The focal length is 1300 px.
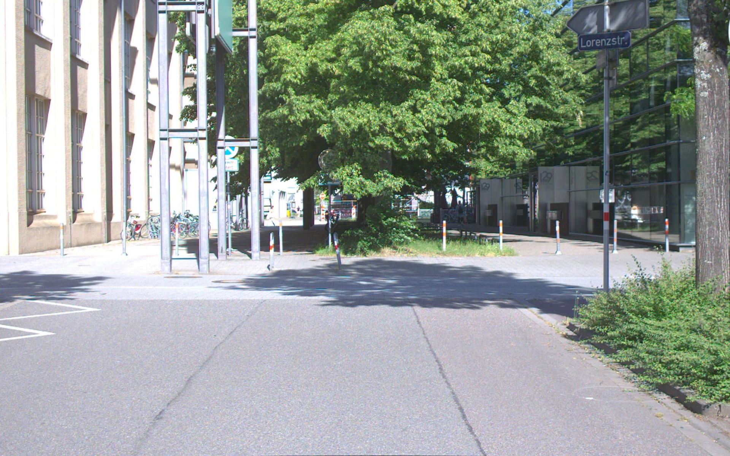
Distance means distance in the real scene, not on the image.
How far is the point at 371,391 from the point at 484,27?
2393 centimetres

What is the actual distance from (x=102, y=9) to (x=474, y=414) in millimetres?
40433

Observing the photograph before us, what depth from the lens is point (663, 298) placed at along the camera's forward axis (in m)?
11.9

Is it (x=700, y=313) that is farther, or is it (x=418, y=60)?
(x=418, y=60)

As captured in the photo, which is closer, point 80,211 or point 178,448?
point 178,448

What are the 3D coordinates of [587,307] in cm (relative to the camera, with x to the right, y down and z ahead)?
(292, 109, 1697)

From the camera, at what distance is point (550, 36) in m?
36.6

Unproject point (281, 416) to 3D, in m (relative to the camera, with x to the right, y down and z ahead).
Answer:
(-0.57, 1.35, 9.15)

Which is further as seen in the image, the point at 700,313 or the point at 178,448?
the point at 700,313

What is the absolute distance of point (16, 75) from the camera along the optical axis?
35.3 m

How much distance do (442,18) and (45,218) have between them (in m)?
14.2

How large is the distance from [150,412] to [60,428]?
0.79m

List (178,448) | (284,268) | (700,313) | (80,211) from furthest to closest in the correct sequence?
(80,211), (284,268), (700,313), (178,448)

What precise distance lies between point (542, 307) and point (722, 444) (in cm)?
880

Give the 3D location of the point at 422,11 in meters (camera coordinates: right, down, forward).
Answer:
(1.68, -5.86, 36.29)

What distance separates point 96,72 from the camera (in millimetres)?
46390

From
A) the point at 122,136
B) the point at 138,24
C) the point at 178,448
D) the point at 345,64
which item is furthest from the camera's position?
the point at 138,24

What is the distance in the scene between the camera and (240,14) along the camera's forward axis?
31824 mm

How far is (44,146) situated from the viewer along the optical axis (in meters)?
39.6

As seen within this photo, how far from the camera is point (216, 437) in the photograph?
27.5 ft

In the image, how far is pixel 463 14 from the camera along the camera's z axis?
32626 millimetres

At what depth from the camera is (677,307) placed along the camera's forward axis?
11.6 m

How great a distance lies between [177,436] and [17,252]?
27.1 metres
